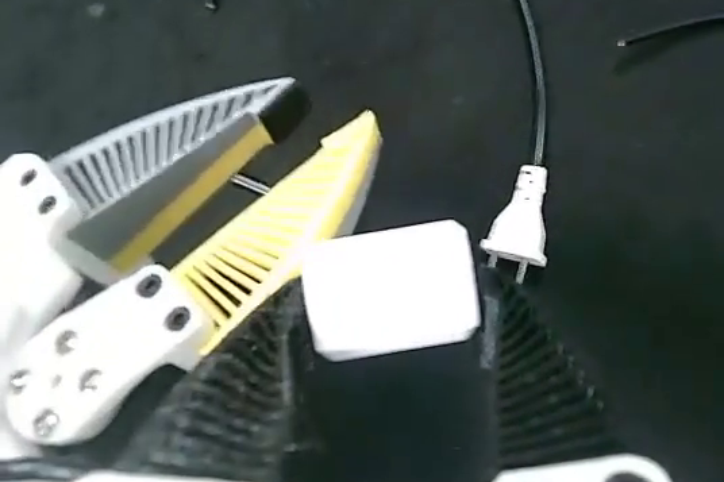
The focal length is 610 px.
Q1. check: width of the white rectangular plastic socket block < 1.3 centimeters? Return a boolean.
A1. false

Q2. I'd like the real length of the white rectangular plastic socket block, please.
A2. 3 centimeters

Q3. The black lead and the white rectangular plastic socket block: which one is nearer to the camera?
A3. the white rectangular plastic socket block

